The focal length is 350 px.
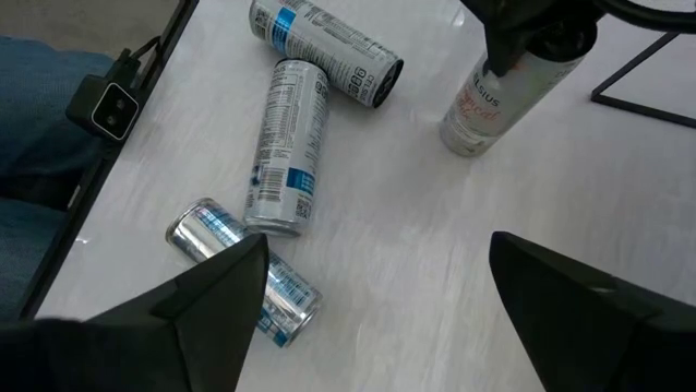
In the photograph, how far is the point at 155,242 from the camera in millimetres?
331

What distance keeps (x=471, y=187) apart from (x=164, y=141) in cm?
31.8

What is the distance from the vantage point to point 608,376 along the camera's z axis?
0.218 feet

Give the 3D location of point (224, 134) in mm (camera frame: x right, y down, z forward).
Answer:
(-129, -63, 364)

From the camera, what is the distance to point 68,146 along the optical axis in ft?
1.573

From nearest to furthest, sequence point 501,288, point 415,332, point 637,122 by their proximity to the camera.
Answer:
point 501,288, point 415,332, point 637,122

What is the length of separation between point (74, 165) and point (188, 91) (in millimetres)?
254

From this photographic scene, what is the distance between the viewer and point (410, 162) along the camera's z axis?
0.364 m

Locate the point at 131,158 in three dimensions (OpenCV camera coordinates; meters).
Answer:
(-0.220, -0.038, 0.353)

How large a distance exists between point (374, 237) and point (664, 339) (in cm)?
28.7

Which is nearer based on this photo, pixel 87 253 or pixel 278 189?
pixel 278 189

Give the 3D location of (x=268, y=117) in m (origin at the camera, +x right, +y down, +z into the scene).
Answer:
(-0.073, -0.072, 0.322)

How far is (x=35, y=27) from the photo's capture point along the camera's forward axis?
1165mm

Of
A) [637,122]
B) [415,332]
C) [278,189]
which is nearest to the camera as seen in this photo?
[278,189]

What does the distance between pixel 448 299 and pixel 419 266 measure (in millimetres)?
40

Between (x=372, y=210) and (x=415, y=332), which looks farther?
(x=372, y=210)

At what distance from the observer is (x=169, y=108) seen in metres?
0.370

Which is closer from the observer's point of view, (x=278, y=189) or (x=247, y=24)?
(x=278, y=189)

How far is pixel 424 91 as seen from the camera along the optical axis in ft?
1.265

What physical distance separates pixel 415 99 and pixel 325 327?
9.80 inches

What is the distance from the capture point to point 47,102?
1.481ft

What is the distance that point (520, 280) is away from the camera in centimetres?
9.2

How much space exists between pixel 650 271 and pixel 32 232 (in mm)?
684
